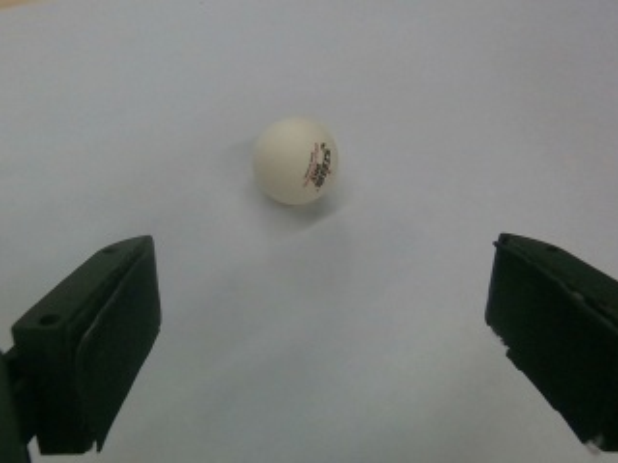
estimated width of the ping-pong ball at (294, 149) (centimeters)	3.6
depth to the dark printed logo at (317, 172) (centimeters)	18.0
